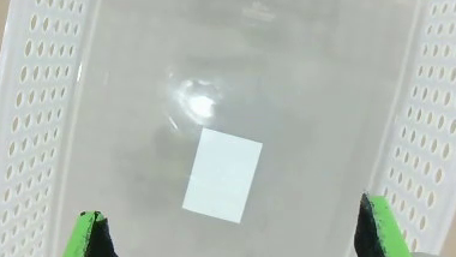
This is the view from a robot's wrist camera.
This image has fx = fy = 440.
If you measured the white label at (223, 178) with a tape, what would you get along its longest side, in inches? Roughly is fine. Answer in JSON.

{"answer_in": 2}

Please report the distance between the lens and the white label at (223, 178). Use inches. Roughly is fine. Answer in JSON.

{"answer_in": 10}

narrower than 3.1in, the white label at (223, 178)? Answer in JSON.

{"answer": true}

